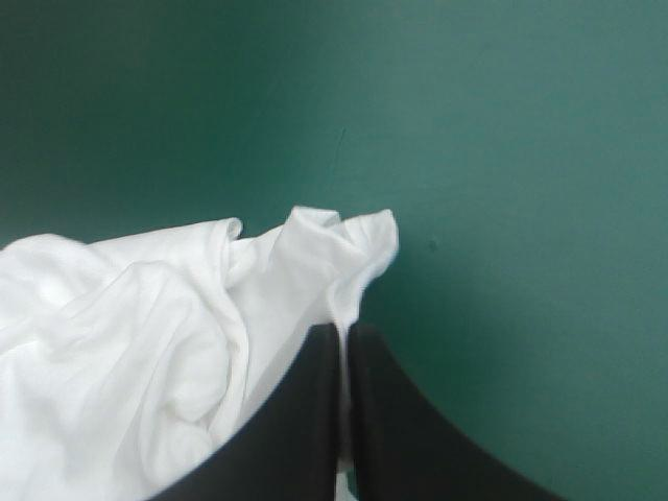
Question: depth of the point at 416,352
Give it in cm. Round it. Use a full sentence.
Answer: The z-distance from the camera to the point at 416,352 is 23 centimetres.

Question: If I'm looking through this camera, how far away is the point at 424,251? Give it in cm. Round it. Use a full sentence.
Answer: The point at 424,251 appears at a camera distance of 23 centimetres.

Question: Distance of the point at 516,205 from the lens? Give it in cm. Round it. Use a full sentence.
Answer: The range from the camera to the point at 516,205 is 23 centimetres.

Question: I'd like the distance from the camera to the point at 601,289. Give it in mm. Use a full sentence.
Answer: The point at 601,289 sits 218 millimetres from the camera.

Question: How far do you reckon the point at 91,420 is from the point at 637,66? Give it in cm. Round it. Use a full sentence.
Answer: The point at 637,66 lies at a distance from the point at 91,420 of about 28 centimetres.

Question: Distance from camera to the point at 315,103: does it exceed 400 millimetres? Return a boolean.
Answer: False

